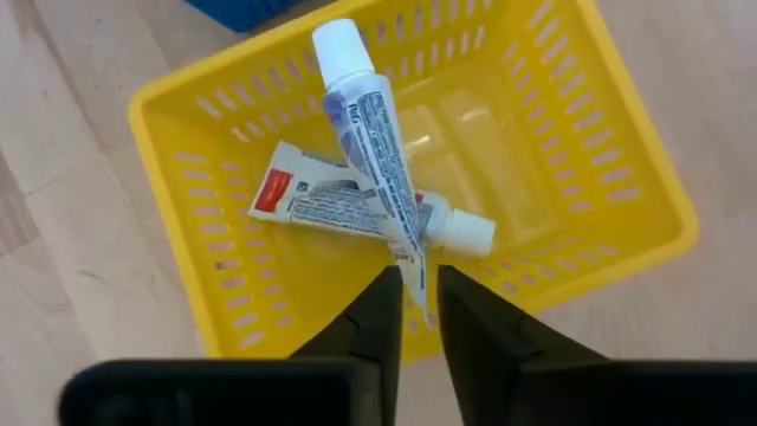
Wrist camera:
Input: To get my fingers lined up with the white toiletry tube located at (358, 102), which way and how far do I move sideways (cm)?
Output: Just about 1.7 cm left.
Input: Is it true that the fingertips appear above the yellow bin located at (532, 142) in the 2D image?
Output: No.
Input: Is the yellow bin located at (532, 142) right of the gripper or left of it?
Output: Confirmed: right.
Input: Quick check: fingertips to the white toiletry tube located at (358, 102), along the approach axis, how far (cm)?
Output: 2.3 cm.
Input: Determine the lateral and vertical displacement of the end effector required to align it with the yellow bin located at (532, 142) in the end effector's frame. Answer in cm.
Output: Shift 5.5 cm right and 2.7 cm up.
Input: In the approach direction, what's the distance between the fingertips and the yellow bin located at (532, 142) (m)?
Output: Around 0.069 m to go.
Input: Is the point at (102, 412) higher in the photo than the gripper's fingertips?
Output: No.
